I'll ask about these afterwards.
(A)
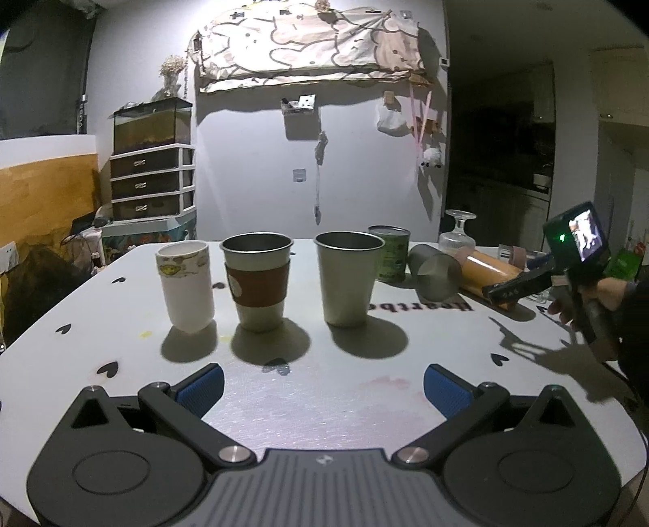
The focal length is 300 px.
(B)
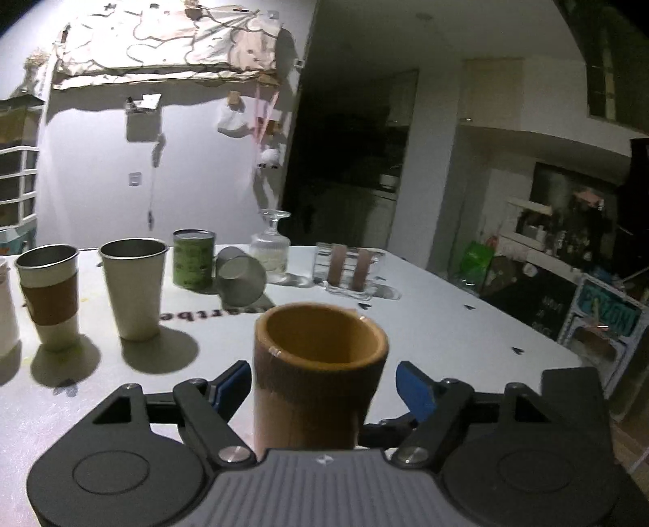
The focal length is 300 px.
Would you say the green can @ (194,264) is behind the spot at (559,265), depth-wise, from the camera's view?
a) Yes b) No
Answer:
b) No
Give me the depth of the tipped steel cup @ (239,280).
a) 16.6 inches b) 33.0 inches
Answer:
a) 16.6 inches
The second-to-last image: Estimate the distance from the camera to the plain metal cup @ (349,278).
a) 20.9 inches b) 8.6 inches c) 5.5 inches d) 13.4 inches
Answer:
d) 13.4 inches
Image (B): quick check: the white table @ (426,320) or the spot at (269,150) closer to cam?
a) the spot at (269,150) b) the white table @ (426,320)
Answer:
b) the white table @ (426,320)
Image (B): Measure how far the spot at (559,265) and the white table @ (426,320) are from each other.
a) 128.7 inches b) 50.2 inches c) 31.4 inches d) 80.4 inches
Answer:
b) 50.2 inches
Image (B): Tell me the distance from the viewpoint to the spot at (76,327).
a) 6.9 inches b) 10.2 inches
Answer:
b) 10.2 inches
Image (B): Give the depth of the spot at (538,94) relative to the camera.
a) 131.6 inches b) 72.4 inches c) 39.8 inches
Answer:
c) 39.8 inches
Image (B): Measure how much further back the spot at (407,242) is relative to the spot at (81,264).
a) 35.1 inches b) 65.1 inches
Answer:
b) 65.1 inches
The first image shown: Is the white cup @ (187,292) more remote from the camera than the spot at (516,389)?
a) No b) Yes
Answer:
b) Yes
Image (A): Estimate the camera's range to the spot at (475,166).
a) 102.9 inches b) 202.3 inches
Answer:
a) 102.9 inches
